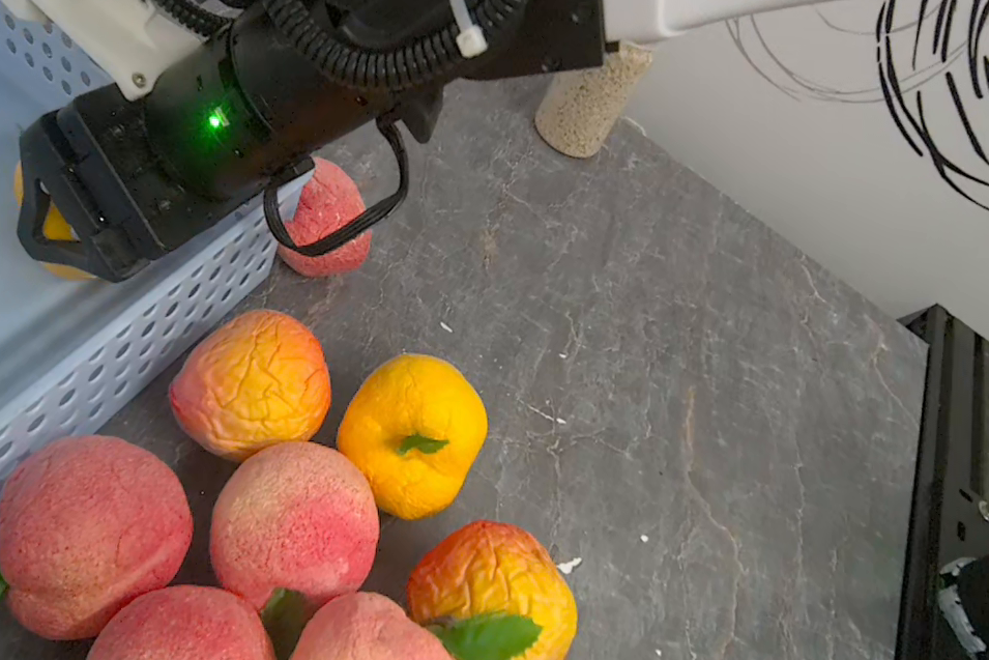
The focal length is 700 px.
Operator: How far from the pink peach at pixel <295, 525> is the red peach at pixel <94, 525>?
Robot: 7.1cm
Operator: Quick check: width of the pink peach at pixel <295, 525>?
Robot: 6.6cm
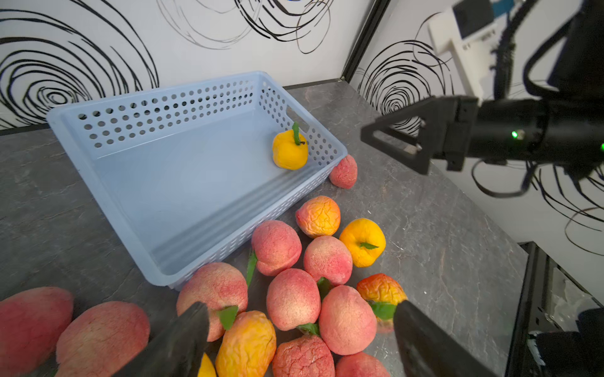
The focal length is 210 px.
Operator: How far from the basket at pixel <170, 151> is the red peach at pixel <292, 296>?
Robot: 30.1cm
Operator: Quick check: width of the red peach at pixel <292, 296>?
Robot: 6.2cm
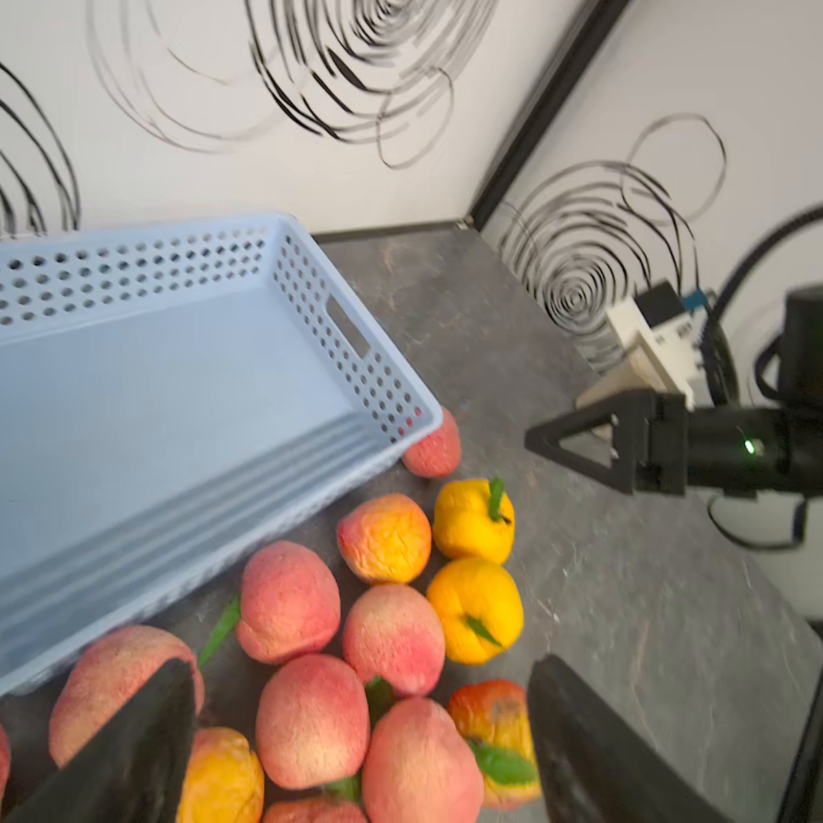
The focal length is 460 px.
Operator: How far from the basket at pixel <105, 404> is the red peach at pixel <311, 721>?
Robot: 26.6cm
